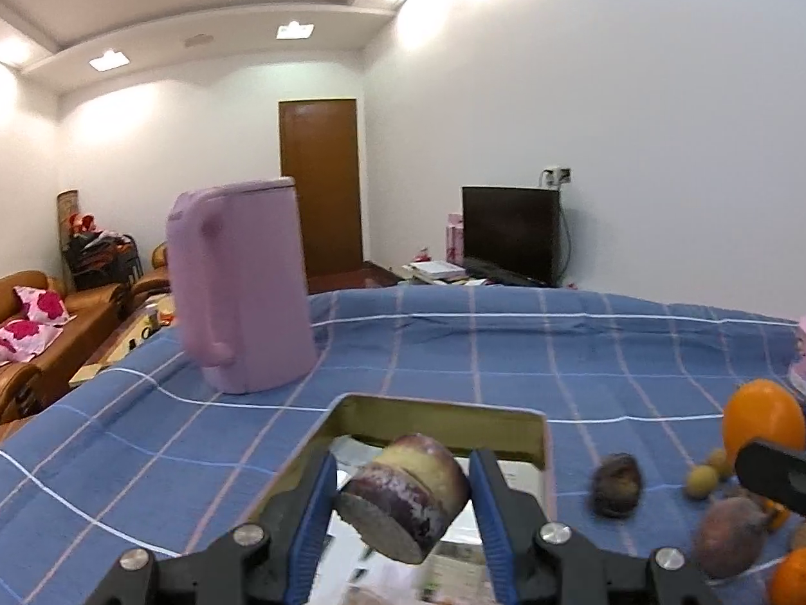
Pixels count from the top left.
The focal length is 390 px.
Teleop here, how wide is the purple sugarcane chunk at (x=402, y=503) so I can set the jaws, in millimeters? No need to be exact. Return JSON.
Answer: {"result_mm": 30}
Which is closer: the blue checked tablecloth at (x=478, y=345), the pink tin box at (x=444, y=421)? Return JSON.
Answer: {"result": "pink tin box"}
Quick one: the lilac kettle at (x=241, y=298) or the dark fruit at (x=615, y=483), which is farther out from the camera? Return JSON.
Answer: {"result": "lilac kettle"}
